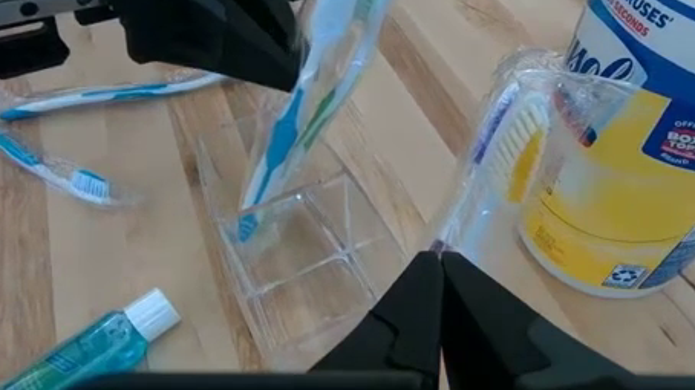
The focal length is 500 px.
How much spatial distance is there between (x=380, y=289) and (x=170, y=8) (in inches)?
7.06

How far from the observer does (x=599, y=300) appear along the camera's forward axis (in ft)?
0.91

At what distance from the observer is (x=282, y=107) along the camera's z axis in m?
0.21

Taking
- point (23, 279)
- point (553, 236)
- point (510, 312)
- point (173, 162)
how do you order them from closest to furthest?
point (510, 312) → point (553, 236) → point (23, 279) → point (173, 162)

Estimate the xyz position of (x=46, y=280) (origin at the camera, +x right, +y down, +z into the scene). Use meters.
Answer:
(-0.175, 0.050, 0.307)

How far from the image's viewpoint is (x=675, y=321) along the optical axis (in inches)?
10.44

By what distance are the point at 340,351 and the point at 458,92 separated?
0.34 metres

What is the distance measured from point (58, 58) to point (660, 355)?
325 millimetres

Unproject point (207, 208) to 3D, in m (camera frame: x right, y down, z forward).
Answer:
(-0.089, 0.009, 0.330)

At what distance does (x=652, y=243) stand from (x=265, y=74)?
193 mm

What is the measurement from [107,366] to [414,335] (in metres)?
0.24

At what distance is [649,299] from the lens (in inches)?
10.79

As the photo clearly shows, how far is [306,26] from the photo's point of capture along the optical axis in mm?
196

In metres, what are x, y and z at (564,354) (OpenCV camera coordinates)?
(0.027, 0.020, 0.061)

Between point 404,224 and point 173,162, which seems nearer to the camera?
point 404,224

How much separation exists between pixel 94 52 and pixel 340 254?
28.6 centimetres

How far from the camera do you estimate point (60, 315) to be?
11.53 inches

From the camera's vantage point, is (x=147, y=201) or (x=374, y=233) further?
(x=147, y=201)

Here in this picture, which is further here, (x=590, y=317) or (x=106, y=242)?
(x=106, y=242)

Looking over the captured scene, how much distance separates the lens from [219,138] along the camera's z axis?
36.6 centimetres

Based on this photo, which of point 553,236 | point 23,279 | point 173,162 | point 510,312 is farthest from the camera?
point 173,162

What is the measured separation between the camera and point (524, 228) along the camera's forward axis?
0.964 feet

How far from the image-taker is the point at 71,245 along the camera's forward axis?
32.0 centimetres
